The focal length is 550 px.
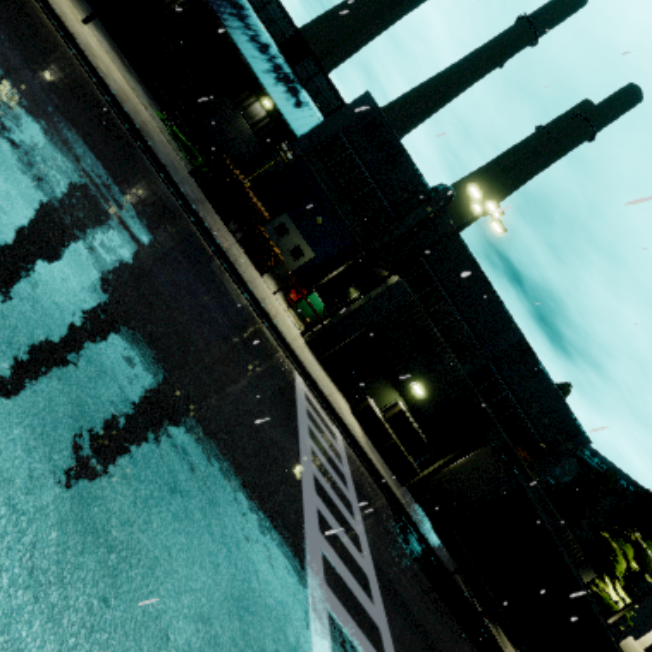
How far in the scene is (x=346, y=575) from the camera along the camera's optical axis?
34.7ft

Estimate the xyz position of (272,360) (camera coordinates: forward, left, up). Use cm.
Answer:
(1638, 161, -92)

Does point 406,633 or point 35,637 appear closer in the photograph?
point 35,637

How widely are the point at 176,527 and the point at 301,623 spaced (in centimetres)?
261

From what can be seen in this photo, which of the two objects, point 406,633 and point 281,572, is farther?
point 406,633

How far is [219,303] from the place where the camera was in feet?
47.0

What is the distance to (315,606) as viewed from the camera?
833 cm

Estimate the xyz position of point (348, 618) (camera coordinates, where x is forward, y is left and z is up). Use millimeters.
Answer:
(9304, -332, -4559)

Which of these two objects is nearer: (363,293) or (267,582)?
(267,582)

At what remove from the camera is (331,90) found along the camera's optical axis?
39029 mm

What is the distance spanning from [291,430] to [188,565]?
751 cm

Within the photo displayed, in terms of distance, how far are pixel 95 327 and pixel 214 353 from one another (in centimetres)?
430

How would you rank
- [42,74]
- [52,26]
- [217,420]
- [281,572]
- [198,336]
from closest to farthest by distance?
[281,572], [217,420], [198,336], [42,74], [52,26]

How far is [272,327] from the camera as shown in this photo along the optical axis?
754 inches

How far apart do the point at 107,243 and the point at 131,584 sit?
595 centimetres

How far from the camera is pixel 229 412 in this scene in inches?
389

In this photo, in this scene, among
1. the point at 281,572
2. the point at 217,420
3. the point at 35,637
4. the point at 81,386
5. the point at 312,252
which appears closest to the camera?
the point at 35,637

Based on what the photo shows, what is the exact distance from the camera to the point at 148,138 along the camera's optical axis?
1830cm

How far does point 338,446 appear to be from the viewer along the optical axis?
17.8 metres

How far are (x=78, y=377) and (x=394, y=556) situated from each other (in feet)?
39.6

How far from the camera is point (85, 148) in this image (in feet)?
37.1

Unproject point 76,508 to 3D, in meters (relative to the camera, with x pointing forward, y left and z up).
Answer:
(4.72, 2.07, -1.48)

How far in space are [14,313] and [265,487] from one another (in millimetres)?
5166
